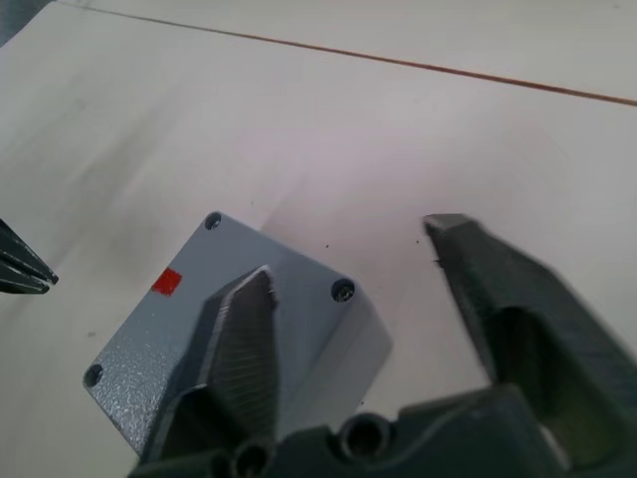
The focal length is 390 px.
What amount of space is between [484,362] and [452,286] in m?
0.017

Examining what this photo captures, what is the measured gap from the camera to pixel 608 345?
6.5cm

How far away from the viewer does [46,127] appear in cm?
33.2

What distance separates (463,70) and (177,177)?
0.597ft

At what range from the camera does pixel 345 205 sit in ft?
0.604

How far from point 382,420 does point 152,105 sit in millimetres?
300

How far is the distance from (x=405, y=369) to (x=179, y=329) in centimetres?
8.0

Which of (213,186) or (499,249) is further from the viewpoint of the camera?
(213,186)

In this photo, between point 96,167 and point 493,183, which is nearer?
point 493,183

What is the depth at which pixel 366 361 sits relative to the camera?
13.9 cm

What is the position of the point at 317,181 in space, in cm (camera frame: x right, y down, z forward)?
(-0.3, -2.7, 19.5)

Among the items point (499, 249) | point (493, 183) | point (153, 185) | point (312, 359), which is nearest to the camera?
point (499, 249)

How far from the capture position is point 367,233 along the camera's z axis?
17.4 centimetres

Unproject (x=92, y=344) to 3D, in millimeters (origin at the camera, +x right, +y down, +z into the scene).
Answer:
(-124, 58, 207)

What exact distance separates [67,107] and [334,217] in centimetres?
29.8

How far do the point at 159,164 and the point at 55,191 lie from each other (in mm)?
96

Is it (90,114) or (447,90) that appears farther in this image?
(90,114)

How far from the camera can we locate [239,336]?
0.270 feet

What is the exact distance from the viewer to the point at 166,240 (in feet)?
0.756

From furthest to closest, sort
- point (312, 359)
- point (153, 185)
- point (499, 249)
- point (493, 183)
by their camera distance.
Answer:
point (153, 185)
point (493, 183)
point (312, 359)
point (499, 249)

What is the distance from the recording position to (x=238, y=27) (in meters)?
0.288

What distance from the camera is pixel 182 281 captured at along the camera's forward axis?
145mm

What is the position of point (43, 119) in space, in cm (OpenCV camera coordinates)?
(-24.6, -10.2, 33.8)
